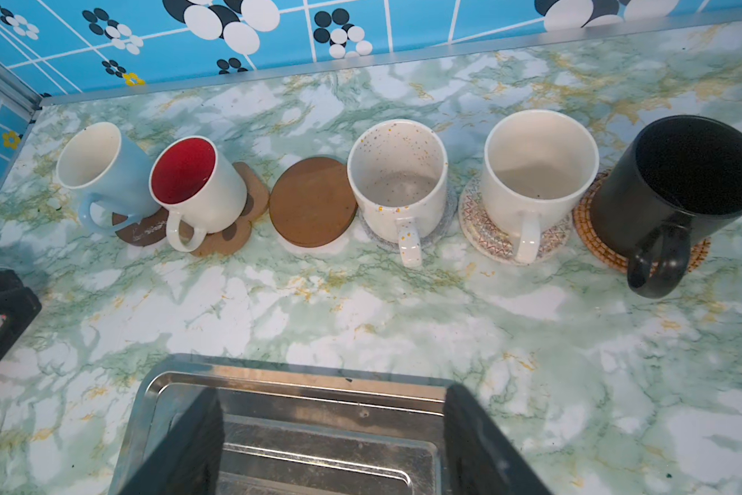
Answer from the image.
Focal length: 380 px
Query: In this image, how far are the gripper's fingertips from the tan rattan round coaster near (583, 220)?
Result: 0.38 m.
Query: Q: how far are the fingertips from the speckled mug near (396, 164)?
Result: 0.34 m.
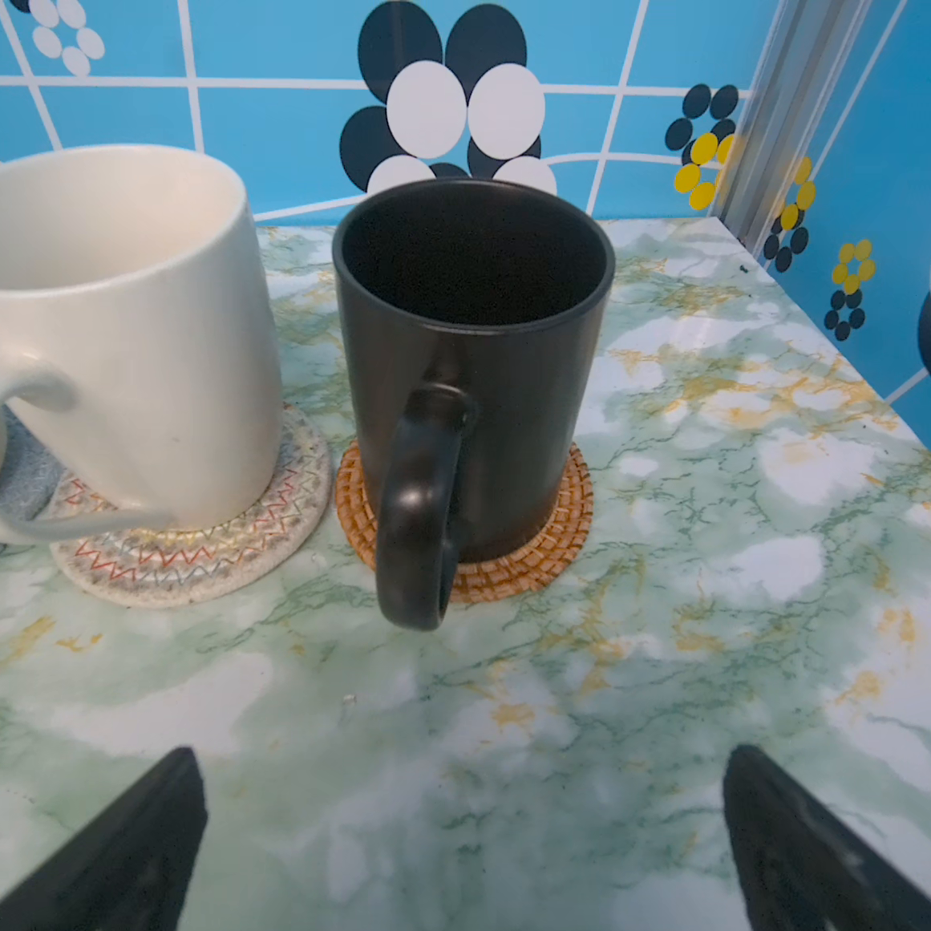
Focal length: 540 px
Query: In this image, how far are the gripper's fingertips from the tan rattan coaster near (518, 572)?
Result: 0.11 m.
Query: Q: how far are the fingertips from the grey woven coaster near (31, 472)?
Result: 0.22 m.
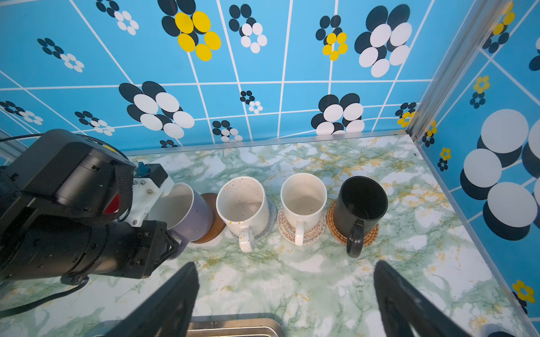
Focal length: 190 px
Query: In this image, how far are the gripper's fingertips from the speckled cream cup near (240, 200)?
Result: 0.34 m.
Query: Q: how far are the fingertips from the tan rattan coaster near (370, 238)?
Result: 0.35 m.
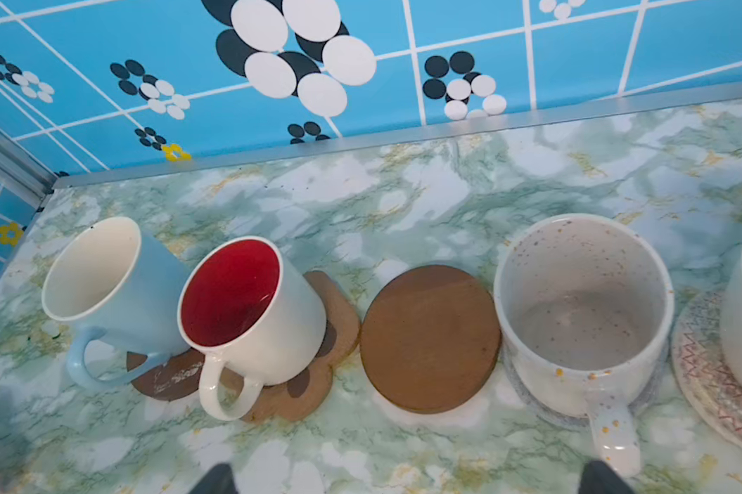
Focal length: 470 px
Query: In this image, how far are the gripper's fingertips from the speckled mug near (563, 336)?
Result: 0.26 m.
